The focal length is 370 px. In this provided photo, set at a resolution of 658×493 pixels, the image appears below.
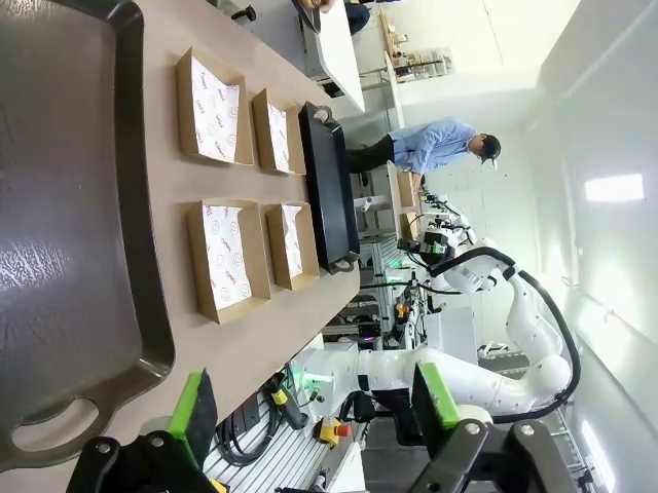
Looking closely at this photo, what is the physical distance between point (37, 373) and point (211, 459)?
477 mm

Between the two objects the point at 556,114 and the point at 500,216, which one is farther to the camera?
the point at 500,216

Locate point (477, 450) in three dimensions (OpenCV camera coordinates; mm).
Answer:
(39, 49, 79)

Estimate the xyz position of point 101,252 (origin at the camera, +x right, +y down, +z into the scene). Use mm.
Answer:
(-197, -2, 292)

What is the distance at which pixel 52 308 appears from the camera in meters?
0.236

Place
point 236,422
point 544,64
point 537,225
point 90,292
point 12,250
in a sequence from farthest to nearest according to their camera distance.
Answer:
point 537,225 → point 544,64 → point 236,422 → point 90,292 → point 12,250

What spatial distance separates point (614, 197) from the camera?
2.282m

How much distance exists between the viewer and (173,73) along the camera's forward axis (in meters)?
0.413

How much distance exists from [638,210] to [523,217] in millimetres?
2087

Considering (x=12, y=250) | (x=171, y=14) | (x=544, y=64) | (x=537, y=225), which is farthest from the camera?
(x=537, y=225)

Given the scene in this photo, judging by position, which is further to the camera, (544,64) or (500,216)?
(500,216)

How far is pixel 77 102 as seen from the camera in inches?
10.47

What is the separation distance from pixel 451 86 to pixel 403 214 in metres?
2.369

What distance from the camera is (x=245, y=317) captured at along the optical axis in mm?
523

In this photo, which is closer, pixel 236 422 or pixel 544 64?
pixel 236 422

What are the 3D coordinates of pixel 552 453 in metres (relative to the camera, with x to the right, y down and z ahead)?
(0.059, 0.051, 0.073)

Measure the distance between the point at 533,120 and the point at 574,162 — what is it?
111.0 cm

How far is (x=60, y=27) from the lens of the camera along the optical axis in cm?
23.5

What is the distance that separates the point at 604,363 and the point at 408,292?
2041mm

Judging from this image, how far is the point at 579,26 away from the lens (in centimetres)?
205.7

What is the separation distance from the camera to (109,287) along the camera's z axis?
0.297 metres

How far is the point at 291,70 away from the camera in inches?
31.52

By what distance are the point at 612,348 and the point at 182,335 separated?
11.293ft
